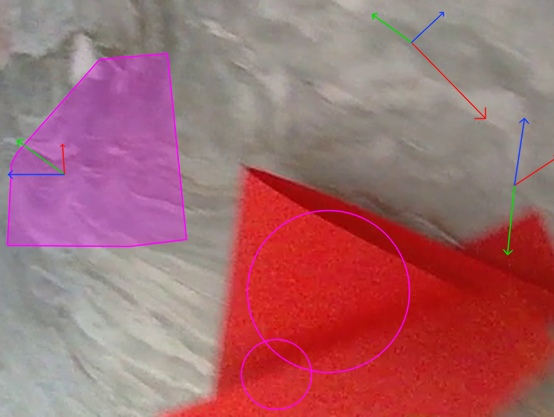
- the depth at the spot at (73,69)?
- 0.245 m.
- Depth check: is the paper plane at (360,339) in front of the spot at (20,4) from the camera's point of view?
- Yes.
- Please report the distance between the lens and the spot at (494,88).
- 0.118 m.
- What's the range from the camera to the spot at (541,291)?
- 0.112 m.
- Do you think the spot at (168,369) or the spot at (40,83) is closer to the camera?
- The spot at (168,369).
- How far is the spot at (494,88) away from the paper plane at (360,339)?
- 0.054 m.
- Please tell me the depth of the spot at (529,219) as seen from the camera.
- 0.115 m.
